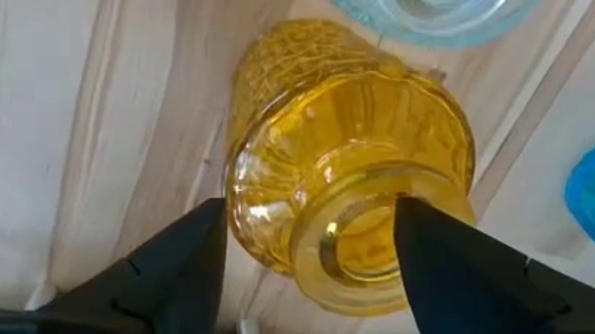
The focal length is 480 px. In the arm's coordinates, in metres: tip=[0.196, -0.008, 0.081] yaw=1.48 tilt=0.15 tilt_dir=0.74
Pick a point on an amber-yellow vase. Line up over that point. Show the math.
Amber-yellow vase: pixel (352, 133)
Going straight down, the gripper lands at: (318, 218)
Error right in the image ≈ 0.011 m
Error up in the image ≈ 0.015 m
Image right, in the arm's axes = (cos(yaw), sin(yaw)) = (cos(1.48), sin(1.48)) = (0.091, 0.996)
Image up, in the arm's axes = (-sin(yaw), cos(yaw)) = (-0.996, 0.091)
Move = error right · image right + error up · image up = 0.011 · (0.091, 0.996) + 0.015 · (-0.996, 0.091) = (-0.014, 0.012) m
Goal = tip + move = (0.196, -0.008) + (-0.014, 0.012) = (0.182, 0.004) m
Length of the move = √((-0.014)² + 0.012²) = 0.018 m
Lined up before the move (within 0.02 m)? 0.018 < 0.02, so yes
